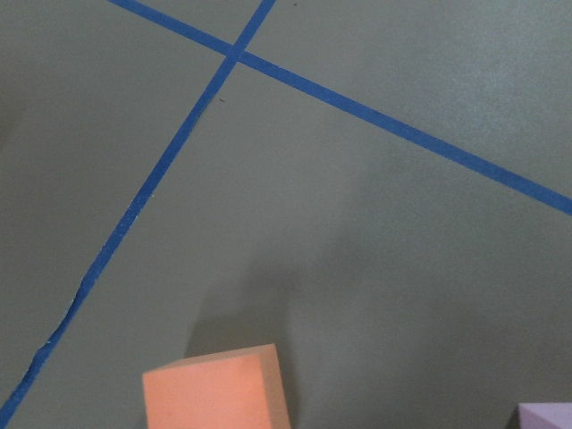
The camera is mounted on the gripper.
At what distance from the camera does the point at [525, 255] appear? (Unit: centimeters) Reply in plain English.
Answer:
Depth: 26.0cm.
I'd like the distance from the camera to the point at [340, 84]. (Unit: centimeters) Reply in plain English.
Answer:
It's about 30.0cm away.
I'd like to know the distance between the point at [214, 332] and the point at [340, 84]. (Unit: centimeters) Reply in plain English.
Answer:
19.6cm
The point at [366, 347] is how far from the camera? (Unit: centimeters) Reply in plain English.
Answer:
26.0cm from the camera.
